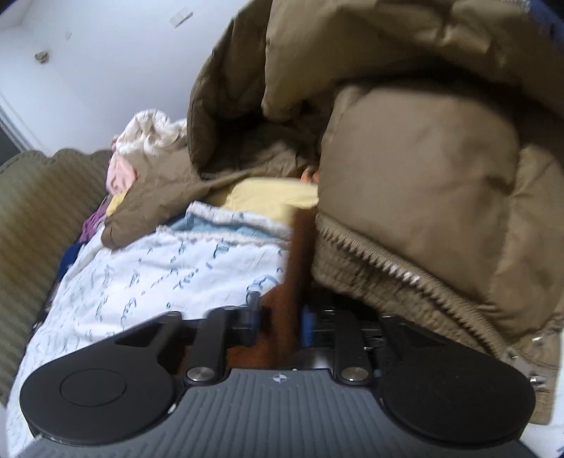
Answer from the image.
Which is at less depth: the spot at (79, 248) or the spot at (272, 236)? spot at (272, 236)
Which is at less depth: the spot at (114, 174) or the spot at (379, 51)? spot at (379, 51)
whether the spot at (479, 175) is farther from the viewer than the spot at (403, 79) No.
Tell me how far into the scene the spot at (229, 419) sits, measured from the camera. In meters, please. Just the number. 0.042
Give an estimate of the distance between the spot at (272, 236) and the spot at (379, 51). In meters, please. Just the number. 0.160
